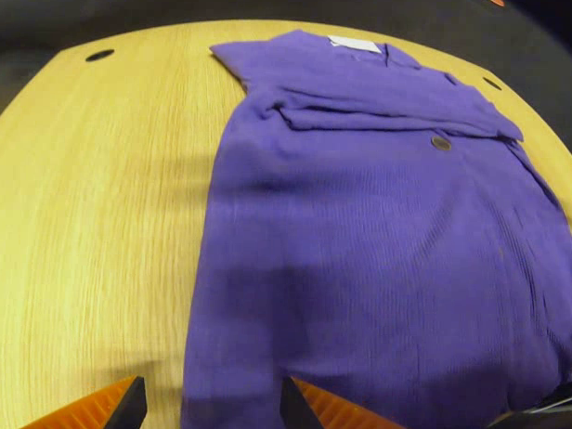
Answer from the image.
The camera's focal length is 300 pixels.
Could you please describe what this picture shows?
A piece of purple fabric, partly folded at its far end, lies on a light wooden table, with orange and black gripper fingers at the bottom edge.
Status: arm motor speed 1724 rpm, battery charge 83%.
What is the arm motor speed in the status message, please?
1724 rpm
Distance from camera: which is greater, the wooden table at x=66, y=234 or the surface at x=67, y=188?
surface at x=67, y=188
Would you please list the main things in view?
Table, purple fabric, gripper fingers
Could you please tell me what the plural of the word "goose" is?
The plural of "goose" is "geese".
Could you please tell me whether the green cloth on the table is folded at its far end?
It's folded there, but it's purple, not green.
